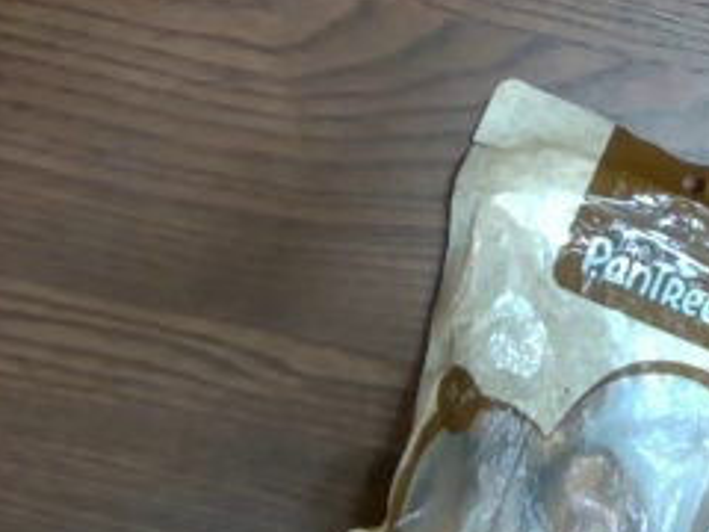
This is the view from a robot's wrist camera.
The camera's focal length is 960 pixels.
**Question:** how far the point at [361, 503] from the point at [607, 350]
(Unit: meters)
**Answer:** about 0.107 m

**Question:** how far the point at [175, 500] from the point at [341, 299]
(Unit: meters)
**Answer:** about 0.095 m

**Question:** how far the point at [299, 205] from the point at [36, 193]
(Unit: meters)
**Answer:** about 0.091 m

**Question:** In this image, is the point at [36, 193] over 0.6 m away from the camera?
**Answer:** no

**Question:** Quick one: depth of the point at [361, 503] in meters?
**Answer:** about 0.354 m

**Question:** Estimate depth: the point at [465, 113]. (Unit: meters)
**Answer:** about 0.345 m

